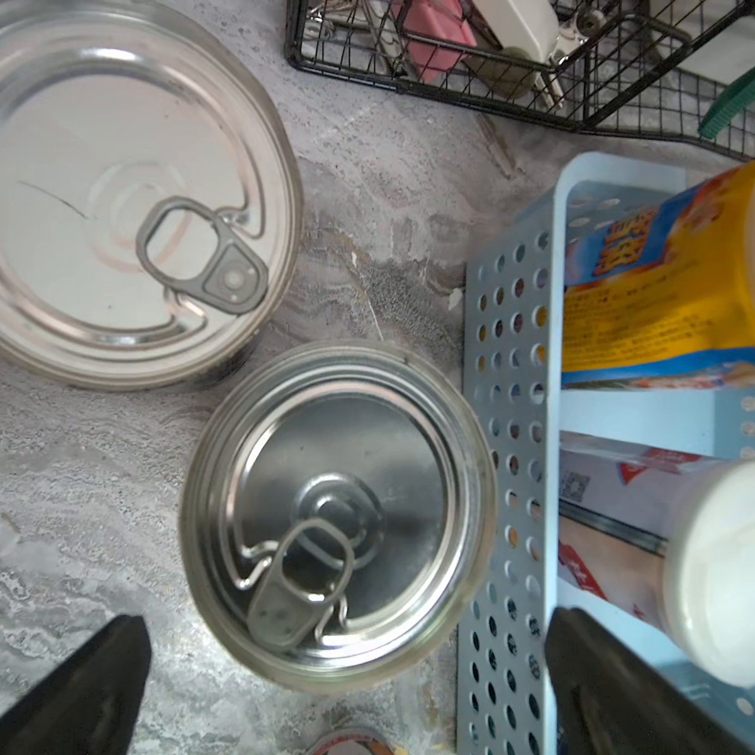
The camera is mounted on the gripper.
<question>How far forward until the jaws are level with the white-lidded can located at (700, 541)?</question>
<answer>roughly 30 mm</answer>
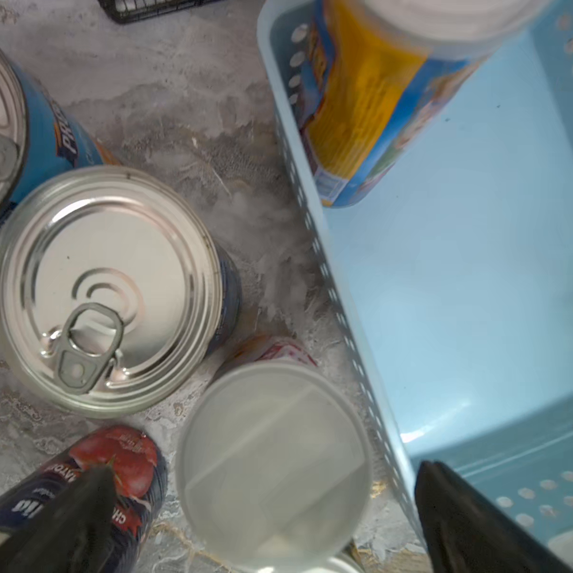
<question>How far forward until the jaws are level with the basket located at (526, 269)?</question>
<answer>roughly 144 mm</answer>
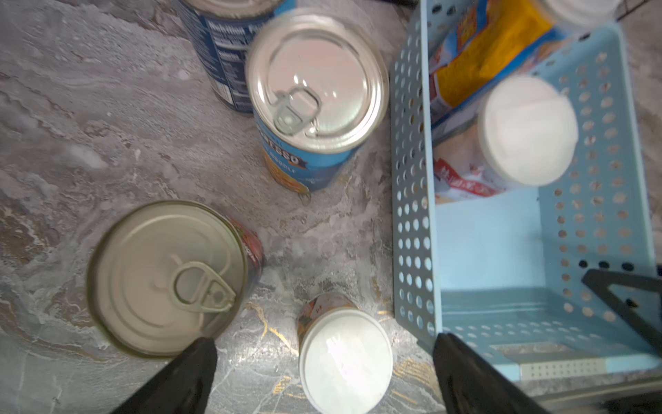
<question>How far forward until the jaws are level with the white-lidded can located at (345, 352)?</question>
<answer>roughly 36 mm</answer>
